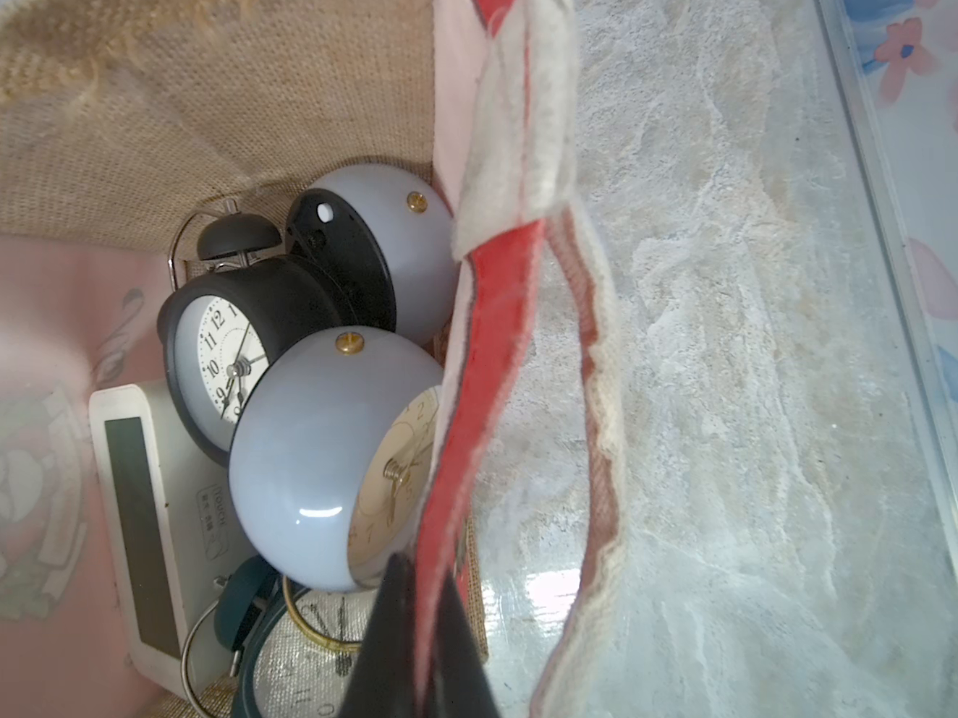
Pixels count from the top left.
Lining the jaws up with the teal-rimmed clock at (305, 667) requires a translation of 57 mm to the left and 138 mm down.
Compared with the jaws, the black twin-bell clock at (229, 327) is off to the left.
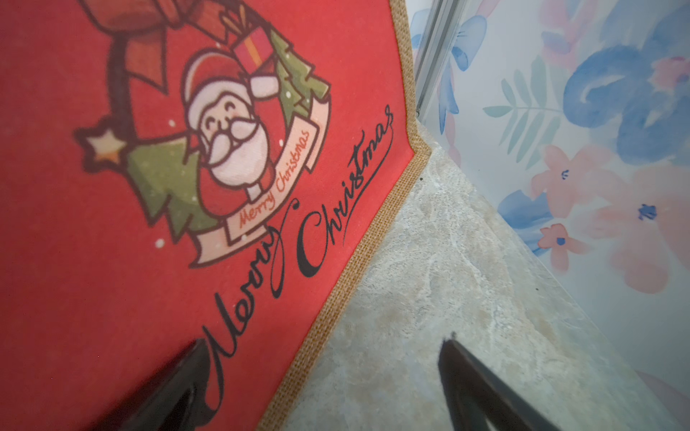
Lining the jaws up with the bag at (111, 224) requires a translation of 63 mm to the left and 55 mm up.
